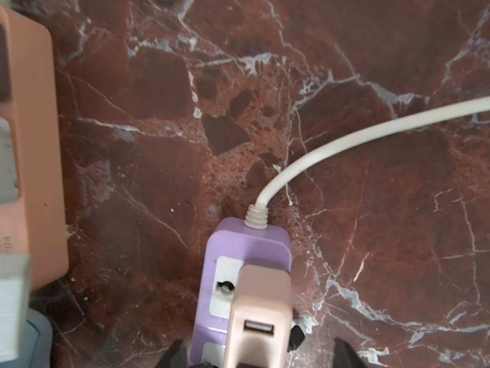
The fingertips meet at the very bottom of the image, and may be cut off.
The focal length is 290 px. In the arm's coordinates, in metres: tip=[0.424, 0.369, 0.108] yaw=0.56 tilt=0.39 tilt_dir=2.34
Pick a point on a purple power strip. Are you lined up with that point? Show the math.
Purple power strip: at (237, 246)
Where the gripper would land: (263, 318)
Error right in the image ~ -0.018 m
Error up in the image ~ 0.015 m
Image right, in the arm's axes = (cos(yaw), sin(yaw)) = (cos(0.56), sin(0.56)) = (0.847, 0.531)
Image up, in the arm's axes = (-sin(yaw), cos(yaw)) = (-0.531, 0.847)
Move = error right * image right + error up * image up = -0.018 * (0.847, 0.531) + 0.015 * (-0.531, 0.847) = (-0.023, 0.003) m
Target = tip + move = (0.424, 0.369) + (-0.023, 0.003) = (0.401, 0.372) m
Length of the move = sqrt((-0.023)**2 + 0.003**2) = 0.023 m
Lined up (within 0.02 m)? 0.023 >= 0.02, so no
